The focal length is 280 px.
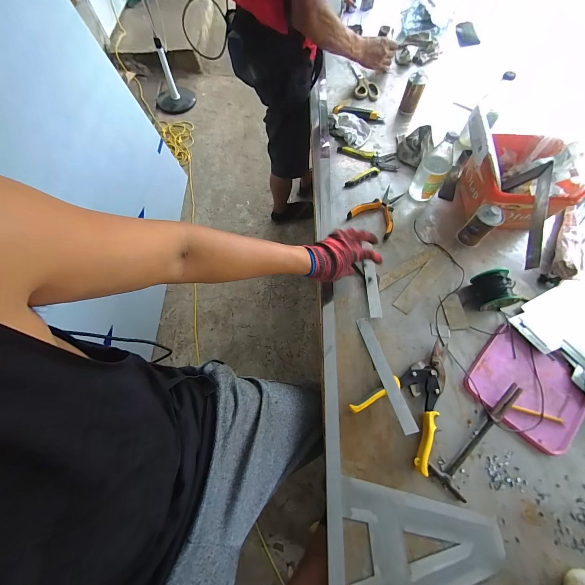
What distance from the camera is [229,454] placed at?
47.5 centimetres

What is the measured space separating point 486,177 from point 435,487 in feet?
2.018

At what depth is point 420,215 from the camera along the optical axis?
0.705 metres

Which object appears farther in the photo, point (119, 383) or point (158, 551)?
point (158, 551)

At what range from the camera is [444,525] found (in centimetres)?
44.5

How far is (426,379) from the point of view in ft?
1.721

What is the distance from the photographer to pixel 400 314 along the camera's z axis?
599mm

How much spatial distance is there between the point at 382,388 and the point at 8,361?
0.511m

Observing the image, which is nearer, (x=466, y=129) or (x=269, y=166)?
(x=466, y=129)

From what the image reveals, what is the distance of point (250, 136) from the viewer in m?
1.953

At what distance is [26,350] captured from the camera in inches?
7.27

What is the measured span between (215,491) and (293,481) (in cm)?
83.0

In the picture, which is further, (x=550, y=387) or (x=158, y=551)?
(x=550, y=387)

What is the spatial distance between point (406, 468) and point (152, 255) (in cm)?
52.9

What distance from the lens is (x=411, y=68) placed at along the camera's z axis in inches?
37.50

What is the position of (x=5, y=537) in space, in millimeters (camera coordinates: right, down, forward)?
(-201, 172, 195)

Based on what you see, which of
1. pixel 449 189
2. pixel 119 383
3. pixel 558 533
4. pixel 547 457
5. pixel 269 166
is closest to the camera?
pixel 119 383

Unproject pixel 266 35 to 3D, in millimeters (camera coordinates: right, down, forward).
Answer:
(-70, -685, 742)

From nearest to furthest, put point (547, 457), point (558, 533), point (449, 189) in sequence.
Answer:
point (558, 533)
point (547, 457)
point (449, 189)

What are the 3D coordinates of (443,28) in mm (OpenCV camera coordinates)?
(553, -962, 1015)

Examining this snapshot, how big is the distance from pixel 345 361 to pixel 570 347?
44.4 cm

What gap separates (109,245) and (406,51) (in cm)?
117.9

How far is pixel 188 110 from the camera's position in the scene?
198.9cm
